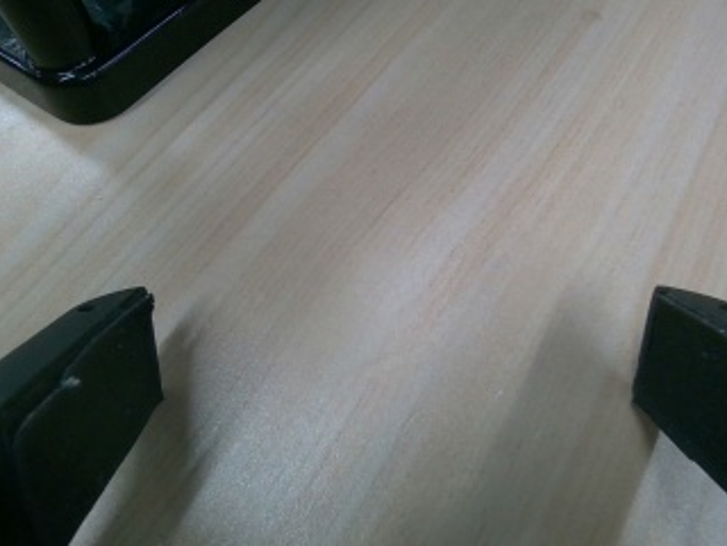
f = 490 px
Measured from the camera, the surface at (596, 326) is 106mm away.
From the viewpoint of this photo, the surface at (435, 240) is 114mm away.
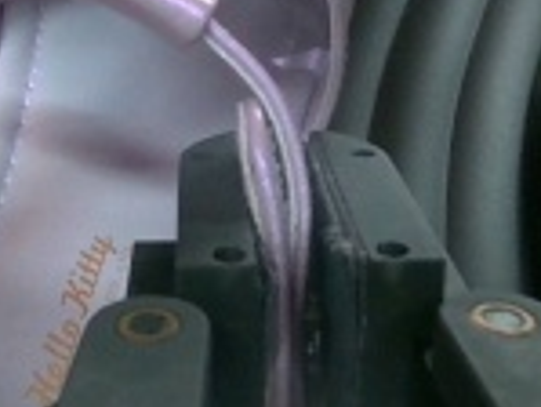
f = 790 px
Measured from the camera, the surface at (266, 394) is 86mm away.
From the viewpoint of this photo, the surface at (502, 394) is 64mm away.
